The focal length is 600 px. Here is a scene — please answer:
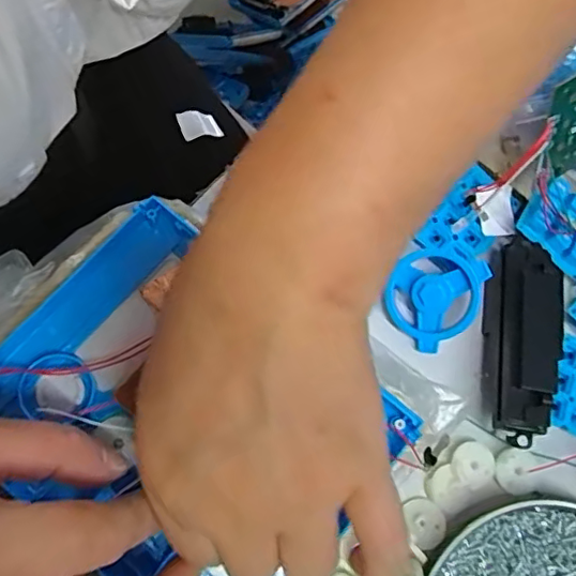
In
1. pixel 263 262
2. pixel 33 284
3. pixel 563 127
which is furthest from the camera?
pixel 563 127

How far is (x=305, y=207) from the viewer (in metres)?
0.173

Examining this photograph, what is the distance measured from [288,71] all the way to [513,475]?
2.825ft

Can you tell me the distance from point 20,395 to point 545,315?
257 mm

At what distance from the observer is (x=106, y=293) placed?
0.283m

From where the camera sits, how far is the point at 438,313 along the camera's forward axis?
12.37 inches

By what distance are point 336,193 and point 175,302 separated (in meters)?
0.062

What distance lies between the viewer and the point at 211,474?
7.27 inches

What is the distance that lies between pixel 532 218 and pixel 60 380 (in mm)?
250

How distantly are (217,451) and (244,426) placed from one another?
0.45 inches

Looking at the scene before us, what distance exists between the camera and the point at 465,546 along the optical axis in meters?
0.289

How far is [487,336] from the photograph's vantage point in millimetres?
325

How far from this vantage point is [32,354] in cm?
26.5

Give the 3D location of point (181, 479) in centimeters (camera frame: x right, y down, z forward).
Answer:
(-3.3, 5.9, 18.5)

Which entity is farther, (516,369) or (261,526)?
(516,369)

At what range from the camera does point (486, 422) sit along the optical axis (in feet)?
1.047

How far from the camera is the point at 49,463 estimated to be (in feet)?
0.701

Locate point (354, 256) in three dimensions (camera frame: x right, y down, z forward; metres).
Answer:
(0.020, -0.009, 0.179)

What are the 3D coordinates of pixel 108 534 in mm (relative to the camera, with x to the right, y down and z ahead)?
(-58, 80, 194)

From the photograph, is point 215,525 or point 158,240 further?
point 158,240

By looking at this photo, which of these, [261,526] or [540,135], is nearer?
[261,526]

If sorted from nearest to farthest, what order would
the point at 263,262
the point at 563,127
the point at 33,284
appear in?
the point at 263,262 → the point at 33,284 → the point at 563,127

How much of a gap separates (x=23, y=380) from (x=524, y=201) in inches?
10.96
